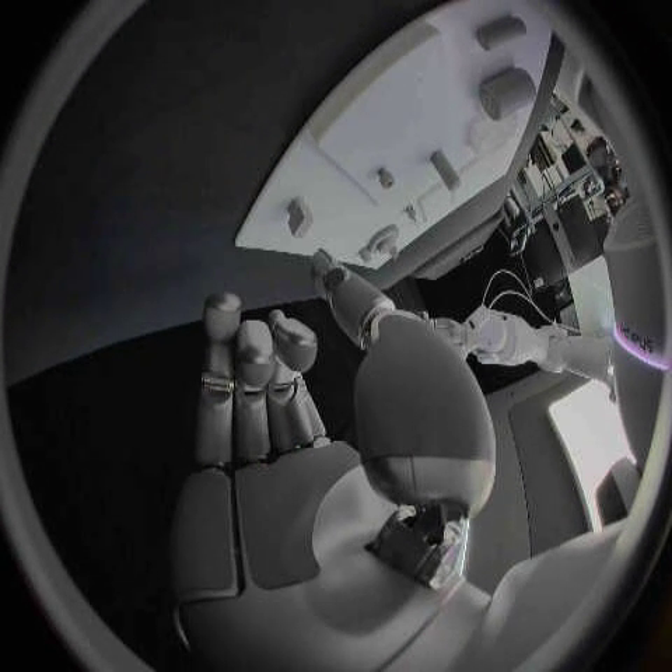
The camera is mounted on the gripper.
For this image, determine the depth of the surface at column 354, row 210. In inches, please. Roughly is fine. approximately 8in
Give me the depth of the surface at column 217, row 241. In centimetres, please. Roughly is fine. approximately 16cm
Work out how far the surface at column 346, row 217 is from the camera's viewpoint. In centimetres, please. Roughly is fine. approximately 21cm
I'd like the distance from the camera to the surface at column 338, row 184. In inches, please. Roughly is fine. approximately 6in
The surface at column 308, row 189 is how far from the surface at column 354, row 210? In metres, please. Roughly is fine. approximately 0.07m
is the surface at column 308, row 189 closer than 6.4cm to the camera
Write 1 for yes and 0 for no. 0
